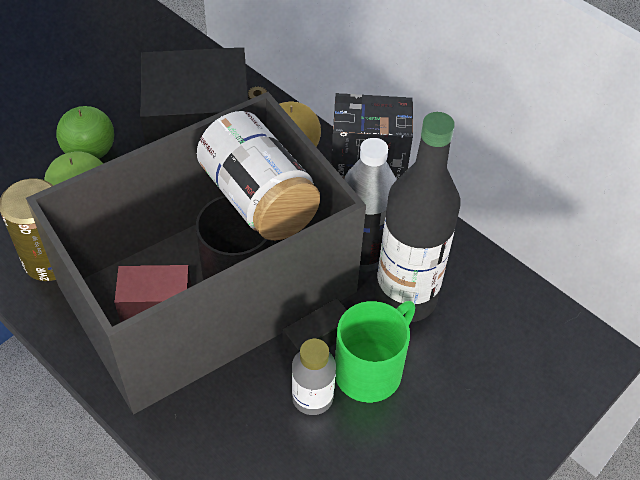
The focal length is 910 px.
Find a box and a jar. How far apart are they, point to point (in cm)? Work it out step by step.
Box: pixel (189, 87), depth: about 117.7 cm
Jar: pixel (258, 175), depth: about 94.8 cm
Difference in the image plane: about 16.7 cm
Depth difference = 117.7 - 94.8 = 22.9 cm
Total distance = sqrt(difference in the image plane^2 + depth difference^2) = sqrt(16.7^2 + 22.9^2) = 28.3 cm
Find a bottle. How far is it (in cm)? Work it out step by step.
Pixel: (420, 223)
Edges: (387, 207), (455, 223)
Apparent size = sqrt((455 - 387)^2 + (223 - 207)^2) = 70 px
Real size: about 7.3 cm
Depth = focal length * real size / apparent size = 910 * 7.3 / 70 = 94.9 cm
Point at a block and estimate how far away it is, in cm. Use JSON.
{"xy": [148, 287], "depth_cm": 104.3}
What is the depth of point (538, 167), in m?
1.49
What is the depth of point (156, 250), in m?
1.13
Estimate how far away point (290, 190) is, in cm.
93.8
